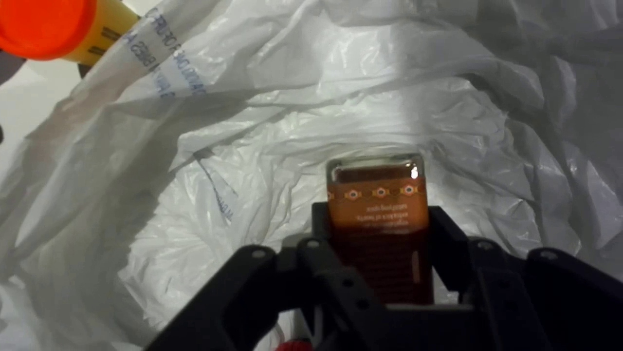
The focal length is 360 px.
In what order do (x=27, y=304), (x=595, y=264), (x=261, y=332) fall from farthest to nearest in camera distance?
(x=595, y=264)
(x=27, y=304)
(x=261, y=332)

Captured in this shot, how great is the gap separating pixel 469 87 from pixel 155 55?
152 mm

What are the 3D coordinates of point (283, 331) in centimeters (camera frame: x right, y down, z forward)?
(-1.7, 8.6, 20.0)

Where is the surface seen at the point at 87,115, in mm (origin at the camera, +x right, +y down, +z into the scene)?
(-93, -26, 147)

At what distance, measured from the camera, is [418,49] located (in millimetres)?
180

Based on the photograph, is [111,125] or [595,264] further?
[595,264]

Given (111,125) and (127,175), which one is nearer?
(111,125)

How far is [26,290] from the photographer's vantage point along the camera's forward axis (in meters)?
0.14

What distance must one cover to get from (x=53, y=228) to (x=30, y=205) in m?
0.02

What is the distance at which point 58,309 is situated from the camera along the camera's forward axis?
0.16 m

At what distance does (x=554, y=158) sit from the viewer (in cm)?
18.1

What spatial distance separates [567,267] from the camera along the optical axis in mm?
110

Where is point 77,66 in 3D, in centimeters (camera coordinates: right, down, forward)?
(-13.8, -6.5, 20.8)

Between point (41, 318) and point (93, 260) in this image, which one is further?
point (93, 260)

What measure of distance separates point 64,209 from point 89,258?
50 millimetres

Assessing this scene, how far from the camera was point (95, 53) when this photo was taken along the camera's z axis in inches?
6.84

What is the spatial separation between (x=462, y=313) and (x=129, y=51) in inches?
6.11

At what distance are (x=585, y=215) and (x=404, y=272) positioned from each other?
105mm

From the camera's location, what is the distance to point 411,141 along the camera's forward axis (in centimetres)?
19.0

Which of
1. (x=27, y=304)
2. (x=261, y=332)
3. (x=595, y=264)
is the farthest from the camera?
(x=595, y=264)

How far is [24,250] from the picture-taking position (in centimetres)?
14.7

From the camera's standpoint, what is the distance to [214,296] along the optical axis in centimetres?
9.7
